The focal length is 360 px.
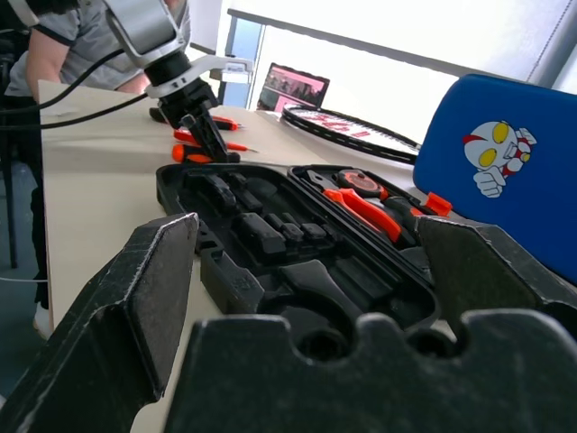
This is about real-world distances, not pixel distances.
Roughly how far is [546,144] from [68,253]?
1.493 ft

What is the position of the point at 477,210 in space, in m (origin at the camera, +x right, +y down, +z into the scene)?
(0.239, -0.001, 0.439)

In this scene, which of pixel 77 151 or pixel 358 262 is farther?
pixel 77 151

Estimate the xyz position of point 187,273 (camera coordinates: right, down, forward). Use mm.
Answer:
(-26, 17, 95)

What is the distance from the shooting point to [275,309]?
0.714 ft

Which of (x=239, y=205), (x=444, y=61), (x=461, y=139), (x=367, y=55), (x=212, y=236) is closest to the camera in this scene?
(x=212, y=236)

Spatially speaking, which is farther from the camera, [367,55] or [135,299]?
[367,55]

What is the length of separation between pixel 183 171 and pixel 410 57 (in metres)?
0.703

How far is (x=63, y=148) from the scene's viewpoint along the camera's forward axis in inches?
14.11

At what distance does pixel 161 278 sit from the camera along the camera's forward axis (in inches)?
2.84

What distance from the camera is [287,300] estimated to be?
0.226 meters

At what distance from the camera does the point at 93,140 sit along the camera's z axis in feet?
1.291

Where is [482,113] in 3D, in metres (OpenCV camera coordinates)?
(0.243, -0.121, 0.435)

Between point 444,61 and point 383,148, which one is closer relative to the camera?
point 383,148

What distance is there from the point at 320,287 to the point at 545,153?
1.028 ft

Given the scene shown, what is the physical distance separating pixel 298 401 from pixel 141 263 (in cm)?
4.0

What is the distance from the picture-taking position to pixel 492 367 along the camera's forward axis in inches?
1.63

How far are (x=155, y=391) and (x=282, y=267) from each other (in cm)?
17.8

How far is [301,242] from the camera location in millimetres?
281

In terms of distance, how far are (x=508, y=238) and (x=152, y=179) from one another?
1.075ft

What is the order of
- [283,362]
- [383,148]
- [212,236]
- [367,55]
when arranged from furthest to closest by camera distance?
[367,55] > [383,148] > [212,236] > [283,362]

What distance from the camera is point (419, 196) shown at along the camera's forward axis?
493 millimetres

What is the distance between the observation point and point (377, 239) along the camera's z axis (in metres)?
0.294
